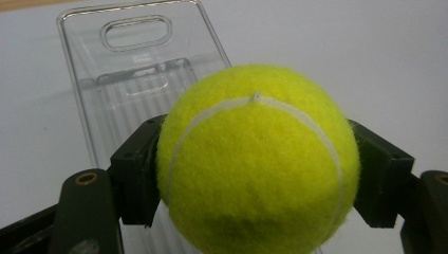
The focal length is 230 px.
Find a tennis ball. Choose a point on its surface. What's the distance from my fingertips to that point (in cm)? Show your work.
Where the fingertips would meet: at (244, 140), depth ≈ 11.2 cm
Tennis ball: at (259, 159), depth ≈ 6.0 cm
Forward = object depth − fingertip depth = 6.0 − 11.2 = -5.2 cm
Right of the fingertips ≈ -0.1 cm
Down from the fingertips ≈ 0.2 cm
Straight-line distance = √(forward² + right² + down²) = √((-5.2)² + (-0.1)² + 0.2²) = 5.2 cm
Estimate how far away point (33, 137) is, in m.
0.194
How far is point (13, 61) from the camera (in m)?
0.214
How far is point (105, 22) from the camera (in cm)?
18.3
